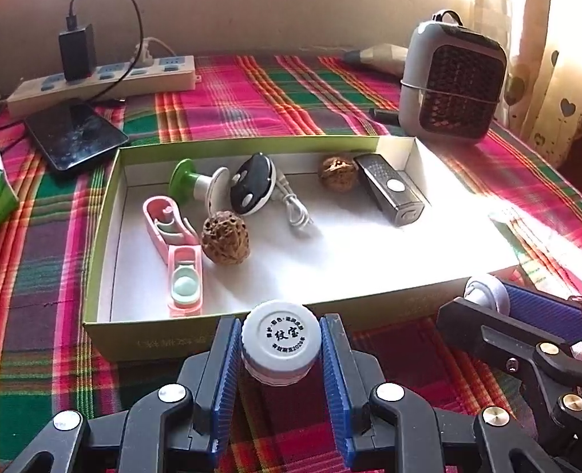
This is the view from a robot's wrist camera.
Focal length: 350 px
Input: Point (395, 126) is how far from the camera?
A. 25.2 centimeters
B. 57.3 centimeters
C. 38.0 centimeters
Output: C. 38.0 centimeters
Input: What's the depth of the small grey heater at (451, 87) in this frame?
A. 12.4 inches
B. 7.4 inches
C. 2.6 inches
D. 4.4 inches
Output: A. 12.4 inches
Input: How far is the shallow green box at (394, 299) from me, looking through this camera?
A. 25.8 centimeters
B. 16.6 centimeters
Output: B. 16.6 centimeters
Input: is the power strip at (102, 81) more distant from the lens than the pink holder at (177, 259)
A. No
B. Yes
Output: B. Yes
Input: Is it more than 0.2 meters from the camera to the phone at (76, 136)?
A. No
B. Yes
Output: B. Yes
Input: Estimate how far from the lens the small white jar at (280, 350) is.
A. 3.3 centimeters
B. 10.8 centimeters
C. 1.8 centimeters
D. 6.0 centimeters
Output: B. 10.8 centimeters
